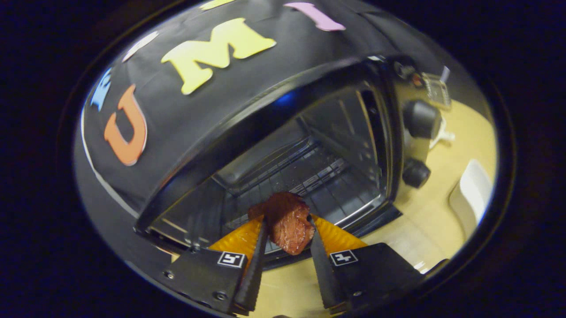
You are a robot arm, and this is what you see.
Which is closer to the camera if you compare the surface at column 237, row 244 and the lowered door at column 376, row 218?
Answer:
The surface at column 237, row 244.
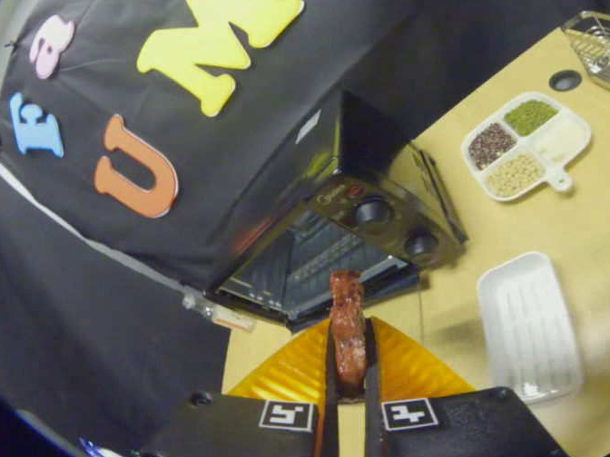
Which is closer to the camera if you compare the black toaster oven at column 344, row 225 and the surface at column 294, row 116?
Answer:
The black toaster oven at column 344, row 225.
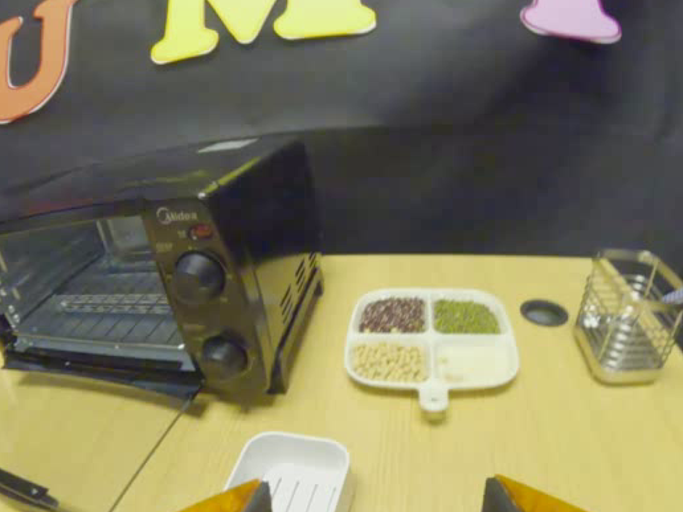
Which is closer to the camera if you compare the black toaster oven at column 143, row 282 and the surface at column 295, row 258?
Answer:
The surface at column 295, row 258.
